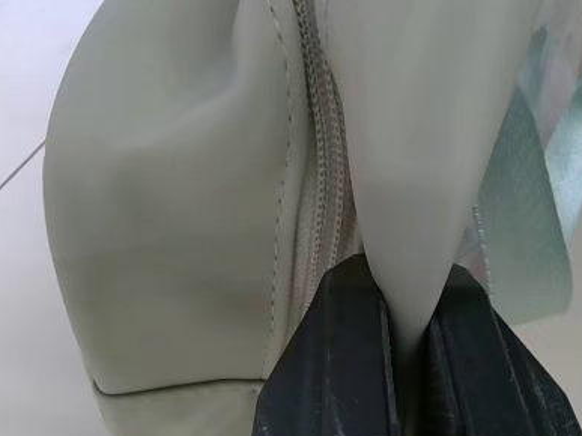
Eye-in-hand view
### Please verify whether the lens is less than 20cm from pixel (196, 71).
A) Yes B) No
A) Yes

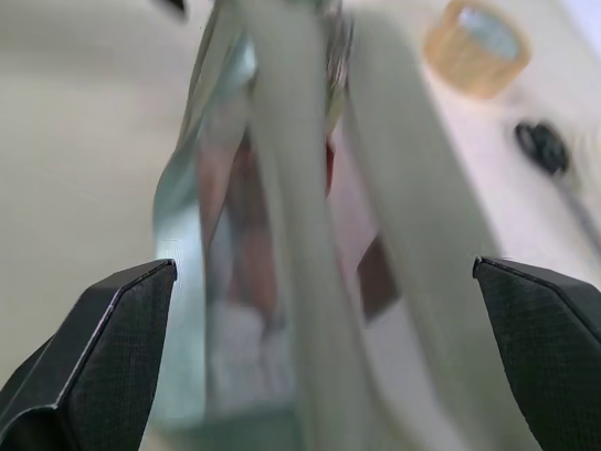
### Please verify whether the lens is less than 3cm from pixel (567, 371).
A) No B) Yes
A) No

